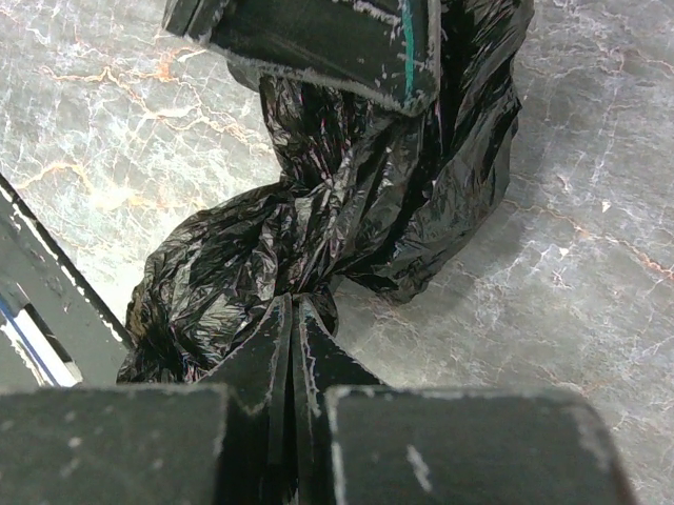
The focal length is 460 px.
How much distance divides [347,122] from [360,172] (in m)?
0.020

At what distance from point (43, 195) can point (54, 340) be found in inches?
3.89

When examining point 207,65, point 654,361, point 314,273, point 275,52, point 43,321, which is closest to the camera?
point 275,52

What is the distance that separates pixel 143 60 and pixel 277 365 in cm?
25.5

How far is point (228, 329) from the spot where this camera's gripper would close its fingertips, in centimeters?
2.4

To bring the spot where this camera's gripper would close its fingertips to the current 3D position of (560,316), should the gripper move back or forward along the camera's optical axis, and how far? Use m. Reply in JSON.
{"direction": "forward", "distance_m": 0.051}

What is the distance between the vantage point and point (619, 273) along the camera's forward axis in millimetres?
194

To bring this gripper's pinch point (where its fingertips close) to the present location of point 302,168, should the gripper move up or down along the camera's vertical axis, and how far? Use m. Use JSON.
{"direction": "up", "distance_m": 0.048}

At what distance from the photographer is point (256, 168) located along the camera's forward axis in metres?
0.244

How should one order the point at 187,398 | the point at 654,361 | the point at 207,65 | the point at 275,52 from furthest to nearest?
1. the point at 207,65
2. the point at 654,361
3. the point at 275,52
4. the point at 187,398

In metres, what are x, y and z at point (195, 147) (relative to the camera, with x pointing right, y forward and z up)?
(-0.082, 0.257, 0.061)

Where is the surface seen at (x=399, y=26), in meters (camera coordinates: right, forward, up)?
(0.016, 0.120, 0.059)

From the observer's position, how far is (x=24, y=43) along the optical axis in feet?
0.994

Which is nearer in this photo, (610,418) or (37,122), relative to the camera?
(610,418)

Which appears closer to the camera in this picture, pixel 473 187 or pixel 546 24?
pixel 473 187

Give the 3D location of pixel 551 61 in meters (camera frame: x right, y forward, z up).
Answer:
(0.092, 0.203, 0.082)

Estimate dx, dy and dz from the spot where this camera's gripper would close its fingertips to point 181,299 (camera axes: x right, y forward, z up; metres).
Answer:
(-0.041, 0.010, 0.000)

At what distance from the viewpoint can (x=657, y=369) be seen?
18.9 centimetres

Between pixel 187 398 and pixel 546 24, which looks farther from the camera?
pixel 546 24

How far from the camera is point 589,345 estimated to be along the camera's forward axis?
19.6 cm

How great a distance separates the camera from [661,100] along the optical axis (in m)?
0.191

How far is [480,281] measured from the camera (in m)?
0.209

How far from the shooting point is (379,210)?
0.487 feet

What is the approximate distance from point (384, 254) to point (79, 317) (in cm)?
22.1

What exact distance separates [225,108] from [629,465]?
25.2 cm

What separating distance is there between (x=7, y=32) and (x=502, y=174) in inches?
13.94

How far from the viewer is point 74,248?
11.14 inches
